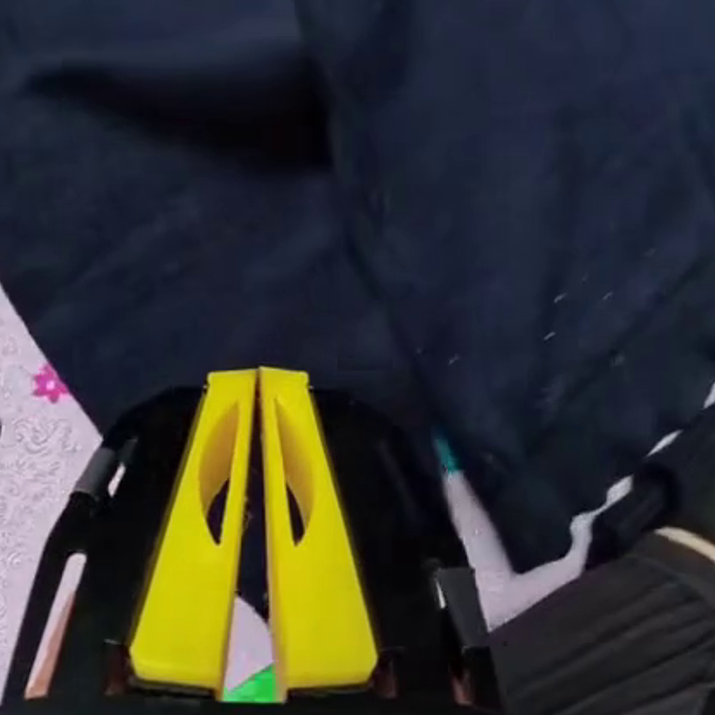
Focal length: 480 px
I need to know: is point (4, 9) nearer the camera than point (595, 300) is?
Options: No | Yes
Yes

Tell me if point (169, 133) is farther away than point (512, 524).
Options: No | Yes
No

Looking at this photo, what's the depth of point (464, 49)?
Options: 342 mm | 143 mm | 221 mm
221 mm

What's the distance between point (586, 136) and point (169, 133)?
Options: 367 mm | 224 mm | 137 mm
224 mm

Measure how far point (464, 49) and point (595, 300) are from each other.
Options: 76 mm | 150 mm | 38 mm
150 mm

What's the range from the camera to point (586, 136)?
Options: 139 mm | 76 mm | 456 mm | 251 mm
251 mm

